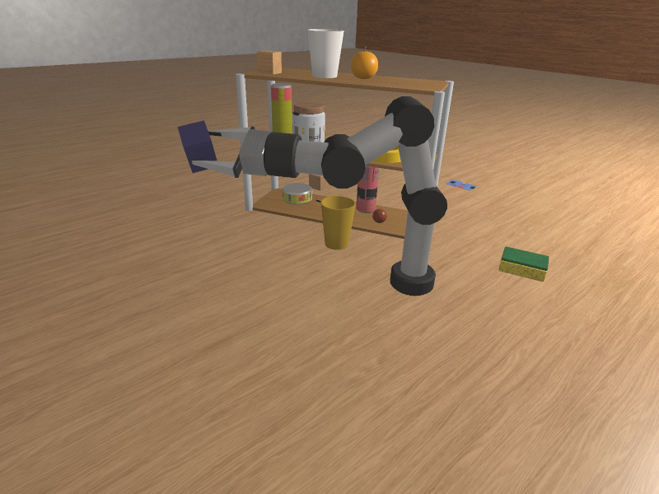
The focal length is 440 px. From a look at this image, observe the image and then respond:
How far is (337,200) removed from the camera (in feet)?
3.345

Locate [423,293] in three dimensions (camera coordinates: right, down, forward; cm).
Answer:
(18.4, 9.1, 85.7)

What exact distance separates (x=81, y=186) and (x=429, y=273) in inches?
41.71

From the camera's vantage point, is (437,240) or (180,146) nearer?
(437,240)

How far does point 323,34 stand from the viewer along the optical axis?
0.954 meters

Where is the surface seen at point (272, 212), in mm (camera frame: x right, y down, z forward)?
(-153, -93, 1171)

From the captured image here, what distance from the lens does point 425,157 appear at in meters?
0.742

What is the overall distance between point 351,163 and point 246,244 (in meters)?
0.438

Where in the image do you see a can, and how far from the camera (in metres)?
(281,108), 1.128 metres

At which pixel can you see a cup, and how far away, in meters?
(324,52), 0.975 meters

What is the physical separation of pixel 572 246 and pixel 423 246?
0.472 metres

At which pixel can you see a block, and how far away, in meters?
[317,182], 1.318 meters

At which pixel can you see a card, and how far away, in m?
[461,184], 1.401 m

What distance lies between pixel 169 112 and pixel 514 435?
211.1 cm

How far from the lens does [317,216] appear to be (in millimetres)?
1146

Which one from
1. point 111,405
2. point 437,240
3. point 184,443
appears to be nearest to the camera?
point 184,443

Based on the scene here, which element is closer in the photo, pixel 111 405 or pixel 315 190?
pixel 111 405

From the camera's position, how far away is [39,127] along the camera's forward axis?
1.869m

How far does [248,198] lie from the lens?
1168mm

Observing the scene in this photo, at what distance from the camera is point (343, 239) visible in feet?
3.279

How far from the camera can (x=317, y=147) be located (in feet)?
2.242
